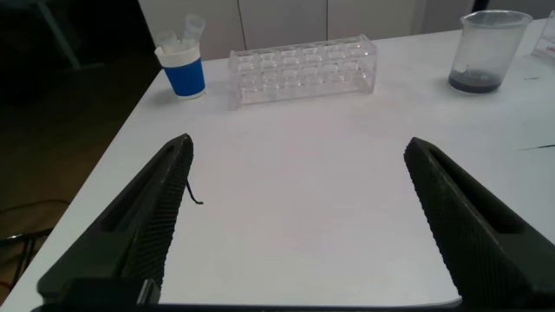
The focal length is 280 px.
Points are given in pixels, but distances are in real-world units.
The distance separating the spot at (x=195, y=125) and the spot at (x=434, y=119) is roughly 14 inches.
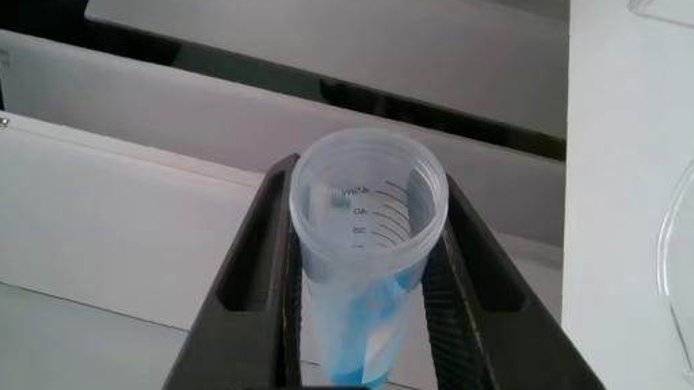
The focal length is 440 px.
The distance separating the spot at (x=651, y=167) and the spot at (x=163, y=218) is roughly 32 inches.
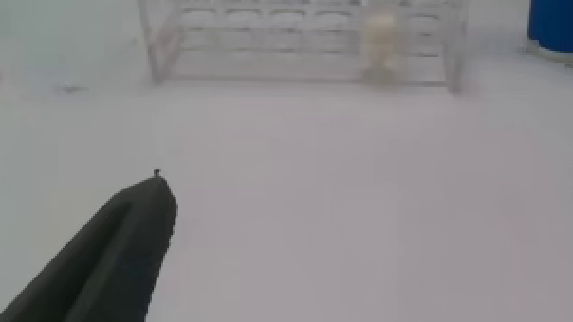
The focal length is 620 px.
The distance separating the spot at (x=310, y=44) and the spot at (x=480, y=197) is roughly 7 inches.
